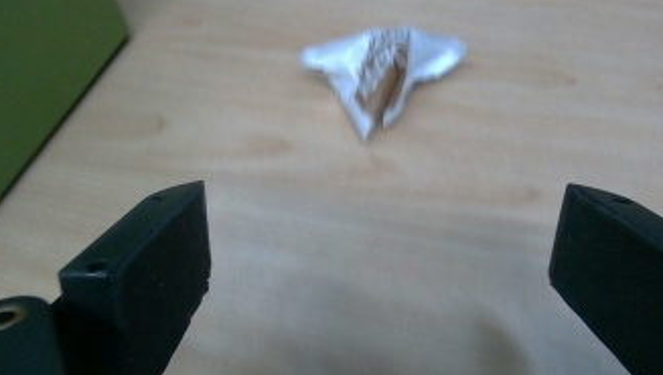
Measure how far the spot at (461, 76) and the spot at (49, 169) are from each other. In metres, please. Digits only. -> 0.156
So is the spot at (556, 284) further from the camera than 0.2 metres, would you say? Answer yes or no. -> no
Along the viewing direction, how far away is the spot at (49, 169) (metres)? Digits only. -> 0.157
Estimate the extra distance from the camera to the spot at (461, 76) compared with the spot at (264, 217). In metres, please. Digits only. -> 0.033
